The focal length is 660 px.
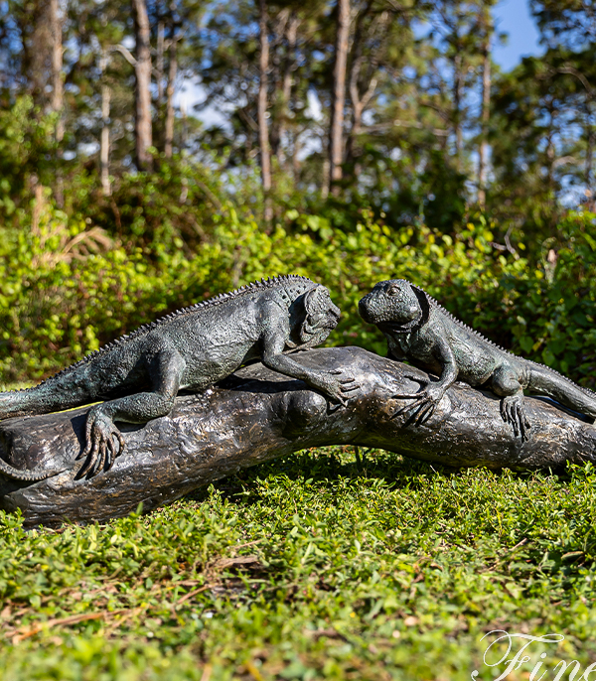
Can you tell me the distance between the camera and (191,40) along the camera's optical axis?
23.4 meters

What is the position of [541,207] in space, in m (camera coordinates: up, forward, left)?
(2.28, 11.27, -4.19)

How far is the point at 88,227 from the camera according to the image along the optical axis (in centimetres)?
1209

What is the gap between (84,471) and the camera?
3515 mm

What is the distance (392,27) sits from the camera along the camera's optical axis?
2040 cm

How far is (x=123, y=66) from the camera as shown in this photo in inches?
976

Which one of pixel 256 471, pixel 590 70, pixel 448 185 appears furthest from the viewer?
pixel 590 70

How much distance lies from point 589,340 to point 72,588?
5740mm

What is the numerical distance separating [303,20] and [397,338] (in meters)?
19.8

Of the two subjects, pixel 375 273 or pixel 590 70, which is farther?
pixel 590 70

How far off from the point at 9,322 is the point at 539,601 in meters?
7.77

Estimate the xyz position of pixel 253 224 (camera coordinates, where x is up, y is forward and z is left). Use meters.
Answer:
(1.53, 8.68, 0.58)

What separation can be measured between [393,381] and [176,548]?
1.59 m

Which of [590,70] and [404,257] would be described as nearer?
[404,257]

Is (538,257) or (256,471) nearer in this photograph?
(256,471)

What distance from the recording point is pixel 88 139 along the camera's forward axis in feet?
92.5

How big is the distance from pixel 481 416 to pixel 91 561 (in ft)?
7.95

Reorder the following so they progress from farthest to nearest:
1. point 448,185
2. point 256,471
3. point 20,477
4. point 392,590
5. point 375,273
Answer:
point 448,185, point 375,273, point 256,471, point 20,477, point 392,590

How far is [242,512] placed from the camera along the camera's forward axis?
12.7 ft

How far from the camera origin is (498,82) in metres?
23.5

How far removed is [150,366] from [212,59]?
21.8 meters

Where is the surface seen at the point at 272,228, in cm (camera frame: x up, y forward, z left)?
(195, 1147, 44)

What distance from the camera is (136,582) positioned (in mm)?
3040
